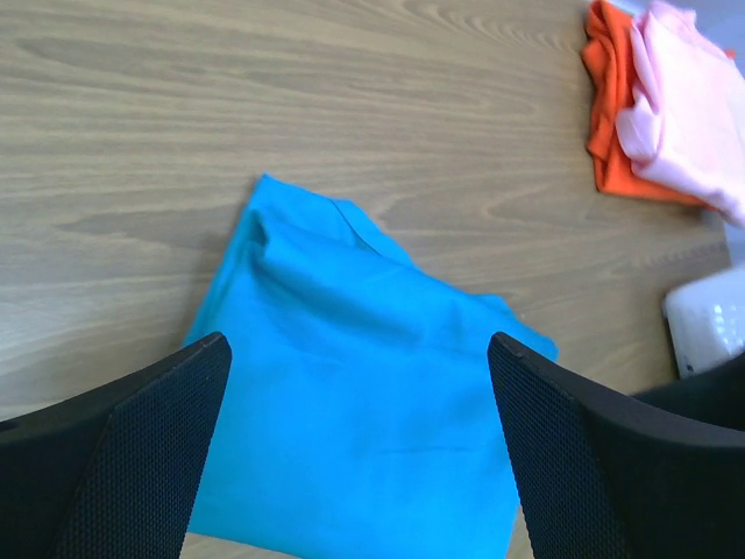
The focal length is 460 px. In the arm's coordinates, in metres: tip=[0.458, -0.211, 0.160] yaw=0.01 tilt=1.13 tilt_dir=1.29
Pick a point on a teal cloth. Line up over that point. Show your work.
Teal cloth: at (357, 447)
Spot straight below the gripper: (254, 352)
Offset right in the picture ≈ 0.065 m
Offset up in the picture ≈ -0.055 m
Picture right, in the arm's axes = (cos(yaw), sin(yaw)) = (cos(0.01), sin(0.01)) = (1.000, 0.010)
Picture up, in the arm's axes = (-sin(yaw), cos(yaw)) = (-0.010, 1.000)
Move = offset right × picture right + offset up × picture up = 0.065 × (1.000, 0.010) + (-0.055) × (-0.010, 1.000) = (0.066, -0.054) m
New position = tip + move = (0.458, -0.211) + (0.066, -0.054) = (0.524, -0.265) m
Length of the move = √(0.066² + (-0.054)²) = 0.085 m
Already lined up (within 0.02 m)? 0.085 ≥ 0.02, so no
